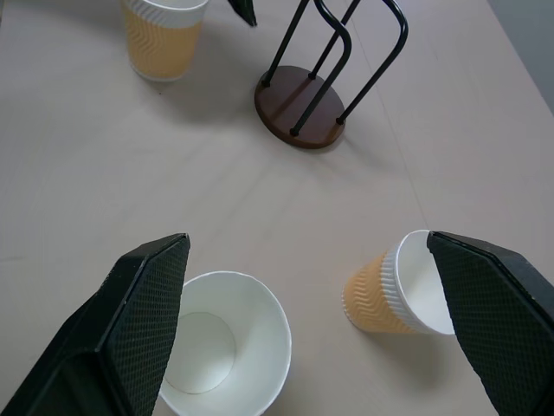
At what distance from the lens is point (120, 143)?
280mm

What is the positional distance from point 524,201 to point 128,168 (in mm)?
495

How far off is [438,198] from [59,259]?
0.382m

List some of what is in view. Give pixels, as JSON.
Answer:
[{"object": "holder", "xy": [302, 106]}]

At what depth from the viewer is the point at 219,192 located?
0.297 metres

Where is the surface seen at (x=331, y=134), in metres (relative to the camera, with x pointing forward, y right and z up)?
(0.366, 0.065, 0.078)

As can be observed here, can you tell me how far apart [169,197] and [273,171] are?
103 mm

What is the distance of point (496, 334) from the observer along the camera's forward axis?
0.072 meters

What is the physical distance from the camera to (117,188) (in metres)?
0.264

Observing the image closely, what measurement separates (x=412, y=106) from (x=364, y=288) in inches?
11.49

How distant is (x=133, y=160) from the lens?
278 millimetres

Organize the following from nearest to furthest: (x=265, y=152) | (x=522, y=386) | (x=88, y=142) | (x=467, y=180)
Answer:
(x=522, y=386), (x=88, y=142), (x=265, y=152), (x=467, y=180)

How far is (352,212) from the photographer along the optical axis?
1.125 feet

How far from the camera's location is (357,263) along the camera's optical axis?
32.0cm

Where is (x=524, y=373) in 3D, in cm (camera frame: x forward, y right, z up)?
(6.5, 4.9, -3.2)

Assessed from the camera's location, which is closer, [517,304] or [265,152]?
[517,304]

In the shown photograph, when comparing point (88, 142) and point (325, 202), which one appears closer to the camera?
point (88, 142)

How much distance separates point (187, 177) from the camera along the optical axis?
0.956 feet
